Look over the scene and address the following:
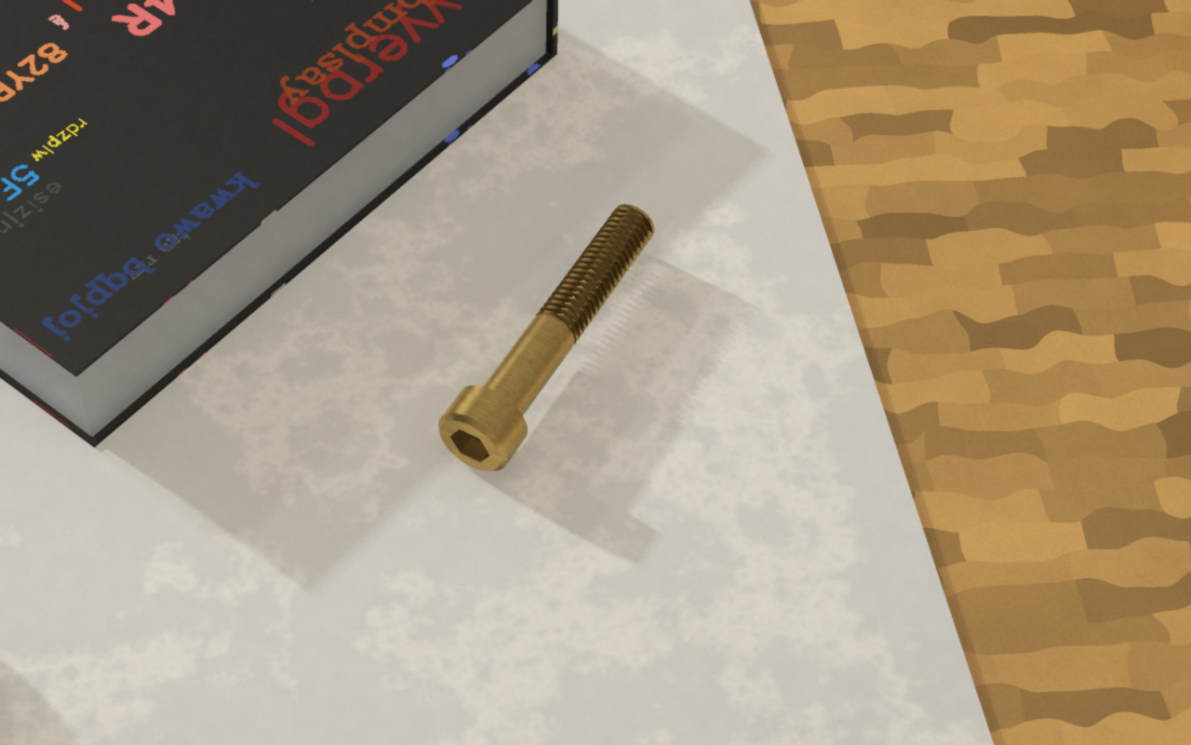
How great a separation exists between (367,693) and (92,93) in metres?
0.171

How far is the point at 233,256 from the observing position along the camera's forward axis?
532 mm

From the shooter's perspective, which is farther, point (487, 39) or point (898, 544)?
point (487, 39)

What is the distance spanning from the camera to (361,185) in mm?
563

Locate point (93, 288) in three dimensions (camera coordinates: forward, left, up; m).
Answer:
(0.516, 0.115, 0.019)

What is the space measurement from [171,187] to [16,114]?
0.047 metres

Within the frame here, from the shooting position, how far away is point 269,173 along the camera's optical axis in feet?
1.770

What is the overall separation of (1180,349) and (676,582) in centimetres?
14.4

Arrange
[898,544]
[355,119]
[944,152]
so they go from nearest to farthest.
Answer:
[898,544] < [355,119] < [944,152]

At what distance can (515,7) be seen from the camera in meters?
0.577

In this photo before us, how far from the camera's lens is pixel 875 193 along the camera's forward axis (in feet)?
1.909

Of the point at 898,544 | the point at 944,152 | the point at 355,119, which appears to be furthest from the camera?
the point at 944,152

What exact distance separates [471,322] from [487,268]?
1.8 cm

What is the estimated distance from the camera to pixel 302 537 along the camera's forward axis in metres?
0.510

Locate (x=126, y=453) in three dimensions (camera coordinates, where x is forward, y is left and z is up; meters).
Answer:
(0.523, 0.109, -0.019)

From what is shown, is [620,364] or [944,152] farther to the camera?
[944,152]

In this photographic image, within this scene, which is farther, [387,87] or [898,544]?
[387,87]

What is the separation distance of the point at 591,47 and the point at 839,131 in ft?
0.234

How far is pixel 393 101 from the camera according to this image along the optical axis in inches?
21.87

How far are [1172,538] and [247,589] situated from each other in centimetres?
21.2

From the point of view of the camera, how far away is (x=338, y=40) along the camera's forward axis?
56.8 cm

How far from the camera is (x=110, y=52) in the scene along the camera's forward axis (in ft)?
1.847

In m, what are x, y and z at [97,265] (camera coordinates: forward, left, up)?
(0.521, 0.115, 0.025)
